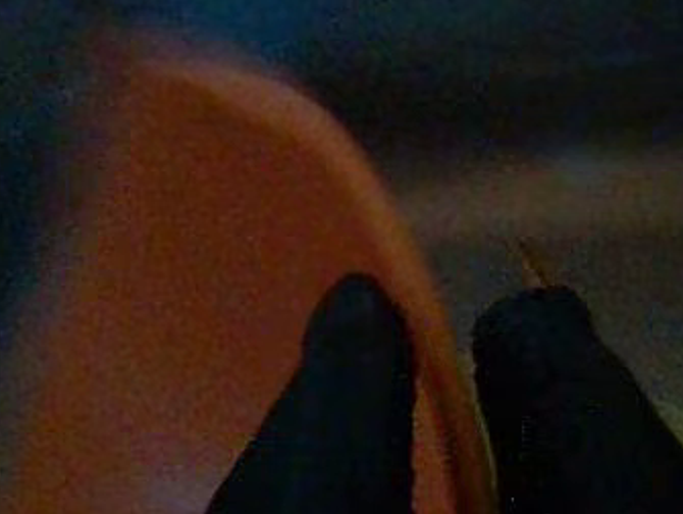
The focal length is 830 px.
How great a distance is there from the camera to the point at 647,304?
0.842ft

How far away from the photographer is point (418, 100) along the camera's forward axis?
0.925 ft

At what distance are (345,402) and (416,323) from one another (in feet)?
0.070

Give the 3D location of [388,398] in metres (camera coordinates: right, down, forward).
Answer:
(0.005, 0.013, 0.076)

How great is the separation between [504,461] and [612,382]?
13 millimetres

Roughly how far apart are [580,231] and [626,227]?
16mm

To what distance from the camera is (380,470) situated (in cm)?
6.8

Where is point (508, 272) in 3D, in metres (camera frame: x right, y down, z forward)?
(0.058, 0.005, 0.274)

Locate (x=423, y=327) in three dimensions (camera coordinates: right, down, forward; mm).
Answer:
(9, 8, 92)

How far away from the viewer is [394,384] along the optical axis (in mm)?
79

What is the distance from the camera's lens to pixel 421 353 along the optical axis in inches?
3.53

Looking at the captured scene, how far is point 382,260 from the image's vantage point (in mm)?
100

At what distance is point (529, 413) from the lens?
0.073m

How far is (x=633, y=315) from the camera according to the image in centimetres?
25.6

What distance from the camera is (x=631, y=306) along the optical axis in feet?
0.845
